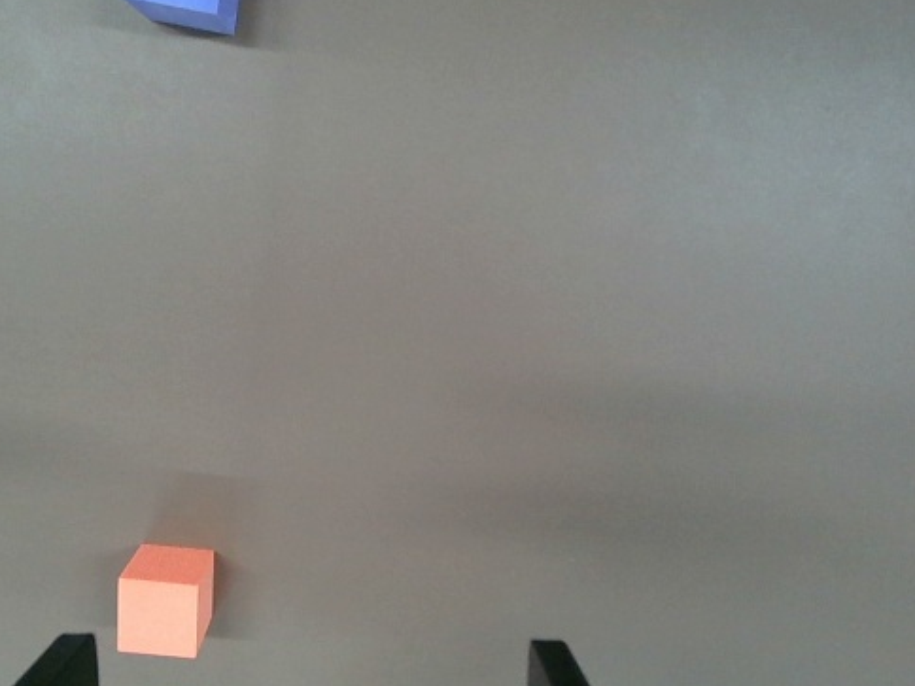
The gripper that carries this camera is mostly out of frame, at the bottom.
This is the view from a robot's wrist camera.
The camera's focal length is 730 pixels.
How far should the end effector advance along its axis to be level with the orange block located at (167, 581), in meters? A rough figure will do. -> Roughly 0.37 meters
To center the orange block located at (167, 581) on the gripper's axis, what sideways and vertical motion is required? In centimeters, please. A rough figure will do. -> 14 centimeters to the left, 13 centimeters down
